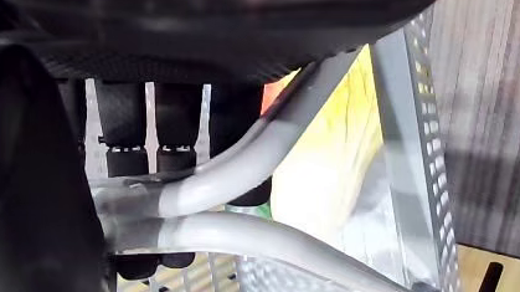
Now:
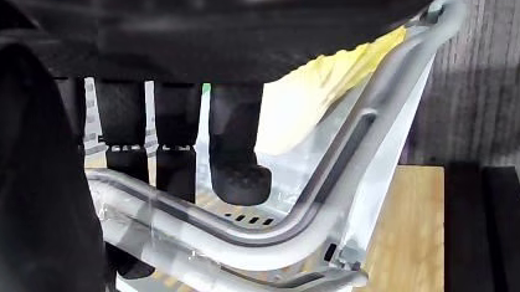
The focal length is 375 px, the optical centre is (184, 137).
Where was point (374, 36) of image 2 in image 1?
on the gripper
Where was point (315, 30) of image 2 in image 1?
on the gripper
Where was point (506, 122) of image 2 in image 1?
out of view
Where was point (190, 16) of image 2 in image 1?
on the gripper
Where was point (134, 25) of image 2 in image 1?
on the gripper
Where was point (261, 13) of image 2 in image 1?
on the gripper
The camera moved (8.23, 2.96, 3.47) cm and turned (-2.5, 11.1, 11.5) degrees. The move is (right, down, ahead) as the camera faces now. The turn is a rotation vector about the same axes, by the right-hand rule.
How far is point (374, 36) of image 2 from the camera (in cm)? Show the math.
Same point in image 1: it moves with the camera, so can't triangulate
Estimated depth ~ 6.2 cm
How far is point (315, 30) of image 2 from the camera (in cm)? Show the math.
Same point in image 1: it moves with the camera, so can't triangulate
Estimated depth ~ 6.0 cm
